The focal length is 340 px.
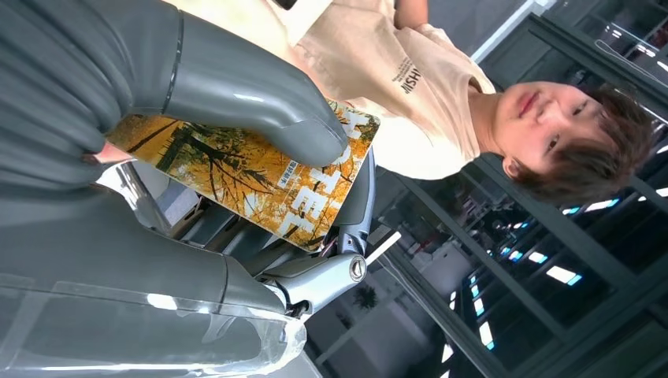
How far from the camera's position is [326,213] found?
0.419 ft

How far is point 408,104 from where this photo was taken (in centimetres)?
64.8

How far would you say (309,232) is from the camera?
12.7 cm

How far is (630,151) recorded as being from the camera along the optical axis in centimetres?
51.4

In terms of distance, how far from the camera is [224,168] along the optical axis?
0.424 feet

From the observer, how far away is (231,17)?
47.4cm

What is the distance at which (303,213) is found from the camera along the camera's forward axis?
12.8cm

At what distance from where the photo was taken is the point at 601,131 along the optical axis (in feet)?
1.712

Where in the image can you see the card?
(269,184)
